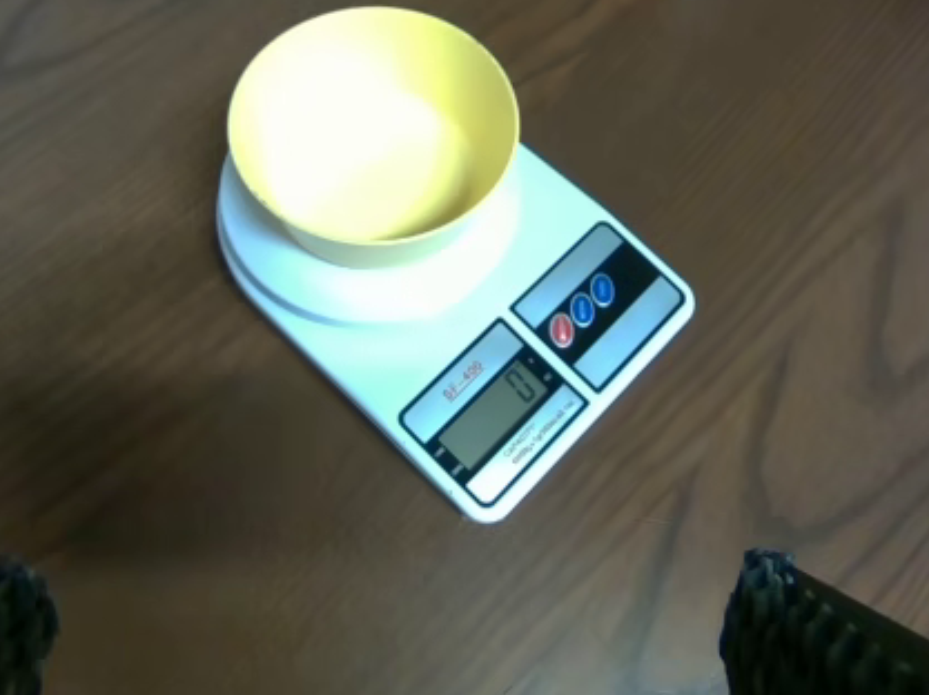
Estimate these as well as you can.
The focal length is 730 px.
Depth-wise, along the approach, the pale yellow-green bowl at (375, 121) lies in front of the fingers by 274 mm.
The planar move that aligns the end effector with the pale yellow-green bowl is 8 mm to the left and 19 mm up.
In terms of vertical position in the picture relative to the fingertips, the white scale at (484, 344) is further up.
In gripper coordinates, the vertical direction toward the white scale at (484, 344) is down.
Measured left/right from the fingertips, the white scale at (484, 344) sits 41 mm to the right.
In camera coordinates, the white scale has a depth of 323 mm.
